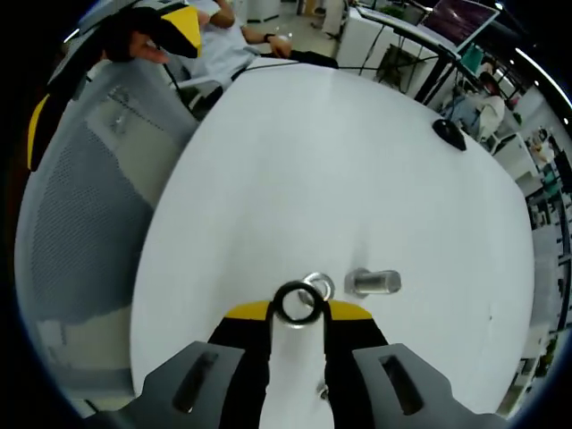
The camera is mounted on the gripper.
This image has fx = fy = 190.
The surface at (430, 273) is how far from the camera?
Answer:
It's roughly 19.2 cm from the lens.
The surface at (414, 249) is how far from the camera?
Answer:
It's roughly 20.0 cm from the lens.
The bolt at (374, 282) is how far from the camera?
Answer:
It's roughly 13.3 cm from the lens.
The dark large washer at (297, 303) is how far from the camera?
Answer:
It's roughly 17.1 cm from the lens.
The surface at (231, 188) is how far from the camera?
Answer:
It's roughly 20.2 cm from the lens.
The surface at (418, 282) is how far from the camera?
Answer:
It's roughly 18.7 cm from the lens.
